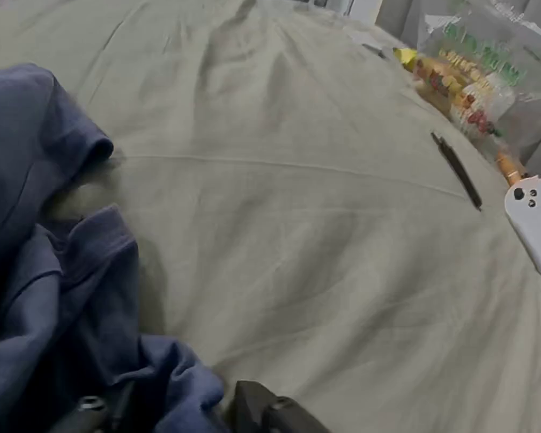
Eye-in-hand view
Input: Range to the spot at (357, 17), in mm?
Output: 2607 mm
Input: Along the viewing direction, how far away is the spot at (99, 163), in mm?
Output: 162 mm
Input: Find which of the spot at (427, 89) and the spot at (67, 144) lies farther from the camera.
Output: the spot at (427, 89)
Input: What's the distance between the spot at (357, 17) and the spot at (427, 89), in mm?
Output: 2860 mm
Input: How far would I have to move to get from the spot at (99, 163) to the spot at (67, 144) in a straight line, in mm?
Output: 23 mm
